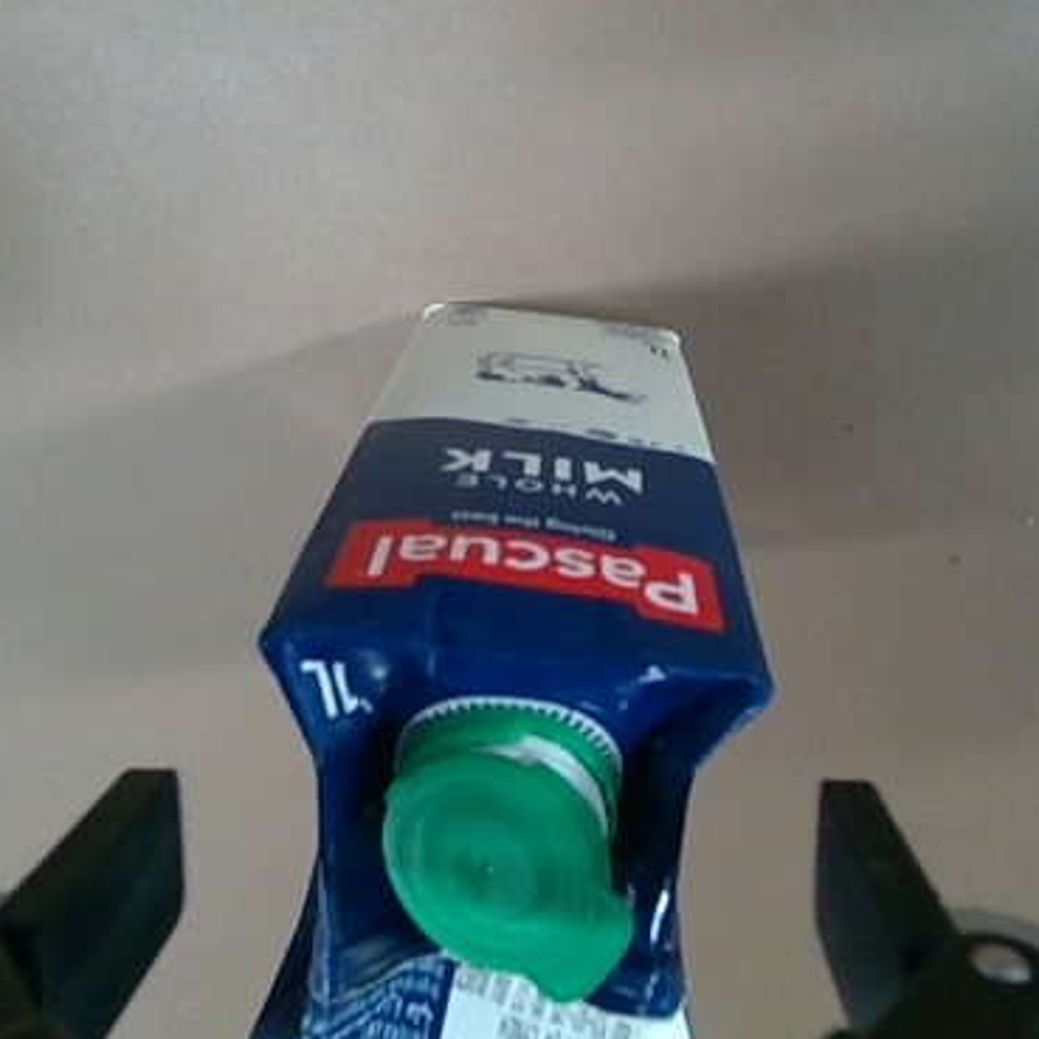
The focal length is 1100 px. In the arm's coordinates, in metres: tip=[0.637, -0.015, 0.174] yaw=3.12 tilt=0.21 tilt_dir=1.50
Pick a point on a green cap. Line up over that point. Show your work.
Green cap: pixel (502, 865)
Going straight down, the gripper lands at: (500, 841)
Error right in the image ≈ 0.003 m
Error up in the image ≈ 0.016 m (measured parallel to the ground, though from here the point appears below the landing spot)
Image right, in the arm's axes = (cos(yaw), sin(yaw)) = (cos(3.12), sin(3.12)) = (-1.000, 0.022)
Image up, in the arm's axes = (-sin(yaw), cos(yaw)) = (-0.022, -1.000)
Move = error right × image right + error up × image up = 0.003 × (-1.000, 0.022) + 0.016 × (-0.022, -1.000) = (-0.003, -0.016) m
Goal = tip + move = (0.637, -0.015) + (-0.003, -0.016) = (0.634, -0.031) m
Length of the move = √((-0.003)² + (-0.016)²) = 0.016 m
Lined up already (within 0.02 m)? 0.016 < 0.02, so yes
